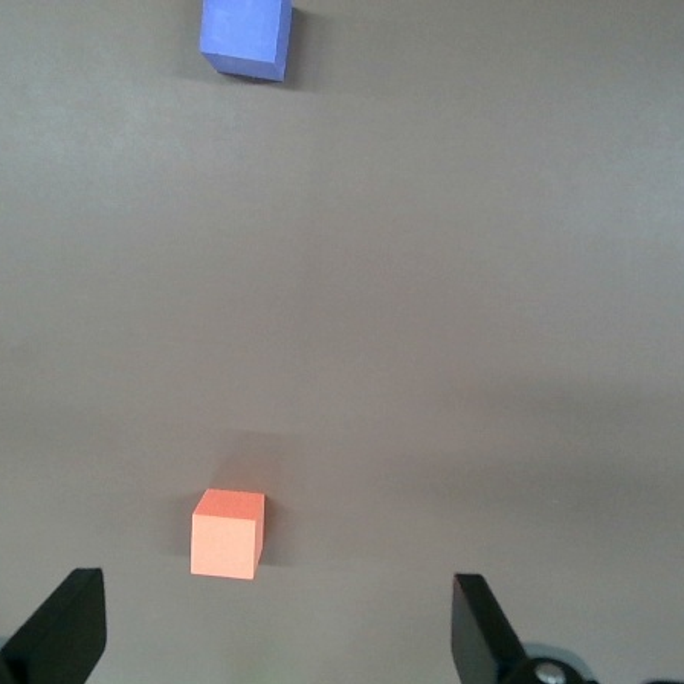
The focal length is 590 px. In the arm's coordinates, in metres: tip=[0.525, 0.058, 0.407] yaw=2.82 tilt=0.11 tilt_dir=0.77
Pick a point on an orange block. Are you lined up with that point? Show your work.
Orange block: at (226, 535)
Going straight down, the gripper lands at: (328, 340)
Offset right in the picture ~ -0.096 m
Offset up in the picture ~ -0.175 m
Picture right, in the arm's axes = (cos(yaw), sin(yaw)) = (cos(2.82), sin(2.82)) = (-0.949, 0.316)
Picture up, in the arm's axes = (-sin(yaw), cos(yaw)) = (-0.316, -0.949)
Move = offset right * picture right + offset up * picture up = -0.096 * (-0.949, 0.316) + (-0.175) * (-0.316, -0.949) = (0.146, 0.136) m
New position = tip + move = (0.525, 0.058) + (0.146, 0.136) = (0.671, 0.194) m
Length of the move = sqrt(0.146**2 + 0.136**2) = 0.200 m
Lined up (within 0.02 m)? 0.200 >= 0.02, so no
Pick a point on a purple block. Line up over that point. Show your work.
Purple block: at (246, 32)
Going straight down, the gripper lands at: (328, 340)
Offset right in the picture ~ -0.059 m
Offset up in the picture ~ 0.250 m
Picture right, in the arm's axes = (cos(yaw), sin(yaw)) = (cos(2.82), sin(2.82)) = (-0.949, 0.316)
Picture up, in the arm's axes = (-sin(yaw), cos(yaw)) = (-0.316, -0.949)
Move = offset right * picture right + offset up * picture up = -0.059 * (-0.949, 0.316) + 0.250 * (-0.316, -0.949) = (-0.023, -0.256) m
New position = tip + move = (0.525, 0.058) + (-0.023, -0.256) = (0.502, -0.198) m
Length of the move = sqrt((-0.023)**2 + (-0.256)**2) = 0.257 m
Lined up before moving (within 0.02 m)? 0.257 >= 0.02, so no
